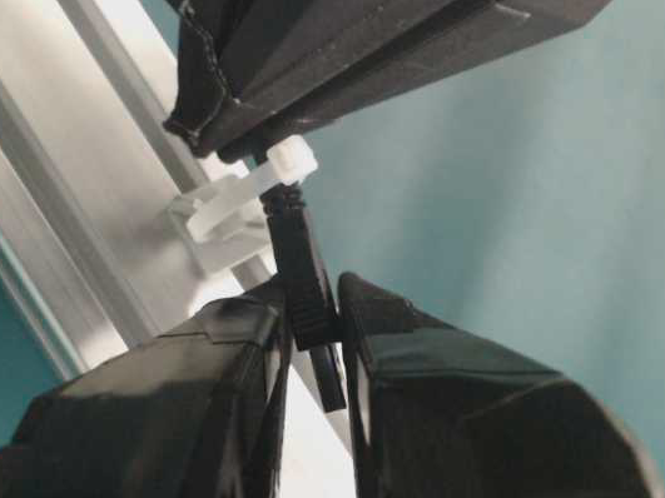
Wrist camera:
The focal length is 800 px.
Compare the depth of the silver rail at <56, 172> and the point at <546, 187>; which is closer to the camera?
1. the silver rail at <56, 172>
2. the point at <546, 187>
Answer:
1. the silver rail at <56, 172>
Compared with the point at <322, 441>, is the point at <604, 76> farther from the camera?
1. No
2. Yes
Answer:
2. Yes
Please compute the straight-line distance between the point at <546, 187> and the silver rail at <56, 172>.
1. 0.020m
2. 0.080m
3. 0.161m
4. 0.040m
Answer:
3. 0.161m
